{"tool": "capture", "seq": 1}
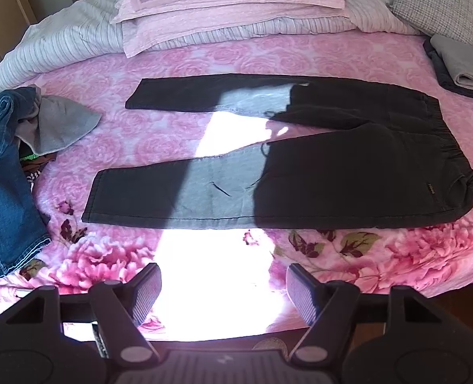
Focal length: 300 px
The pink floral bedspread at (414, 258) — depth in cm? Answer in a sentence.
The pink floral bedspread at (414, 258) is at a depth of 48.7 cm.
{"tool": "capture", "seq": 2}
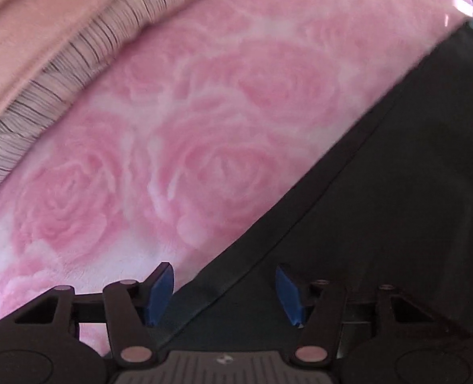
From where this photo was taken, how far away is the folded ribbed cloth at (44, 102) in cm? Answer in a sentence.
The camera depth at the folded ribbed cloth at (44, 102) is 23.6 cm.
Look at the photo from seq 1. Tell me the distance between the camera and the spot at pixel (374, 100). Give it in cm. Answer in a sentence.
The spot at pixel (374, 100) is at a depth of 70.6 cm.
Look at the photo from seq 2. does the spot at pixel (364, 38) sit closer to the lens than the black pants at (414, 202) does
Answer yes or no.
no
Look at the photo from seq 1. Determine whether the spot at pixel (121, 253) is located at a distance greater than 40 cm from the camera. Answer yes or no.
yes
